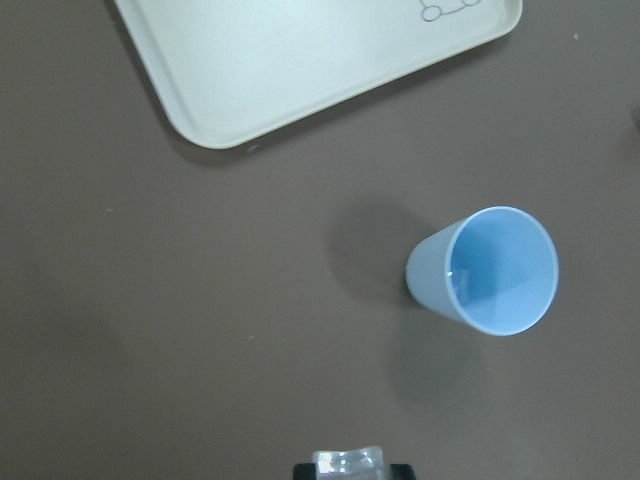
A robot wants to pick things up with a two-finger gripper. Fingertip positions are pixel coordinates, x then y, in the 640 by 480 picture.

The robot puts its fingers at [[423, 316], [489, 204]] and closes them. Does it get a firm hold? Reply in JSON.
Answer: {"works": true}

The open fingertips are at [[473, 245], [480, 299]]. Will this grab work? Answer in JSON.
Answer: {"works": false, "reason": "misses"}

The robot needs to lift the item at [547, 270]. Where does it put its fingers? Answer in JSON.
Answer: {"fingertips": [[468, 204], [481, 341]]}

